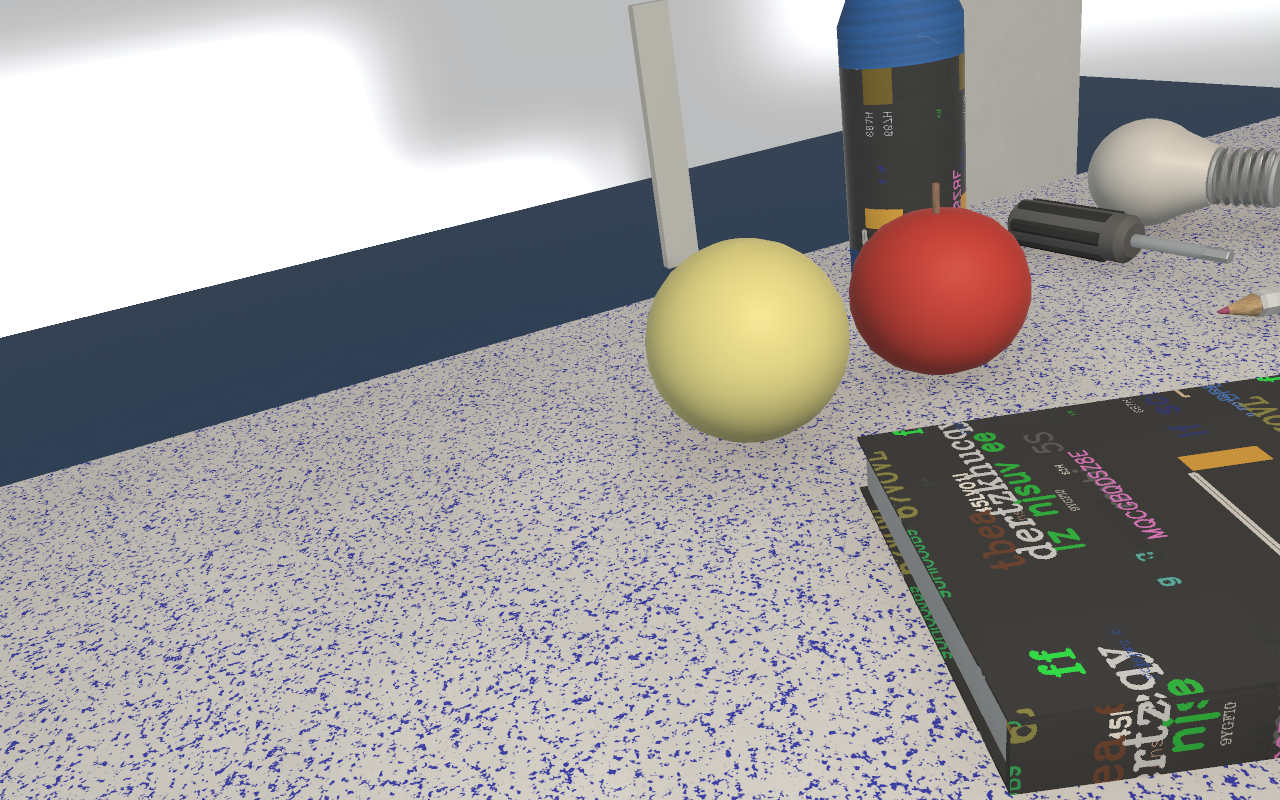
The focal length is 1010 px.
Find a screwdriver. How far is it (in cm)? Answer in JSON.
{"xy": [1095, 233], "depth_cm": 43.6}
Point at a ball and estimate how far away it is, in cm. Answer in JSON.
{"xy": [747, 340], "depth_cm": 29.9}
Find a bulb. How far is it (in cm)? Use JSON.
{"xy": [1177, 172], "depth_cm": 44.9}
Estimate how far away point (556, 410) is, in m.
0.385
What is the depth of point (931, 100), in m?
0.418
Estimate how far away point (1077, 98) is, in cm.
177.1
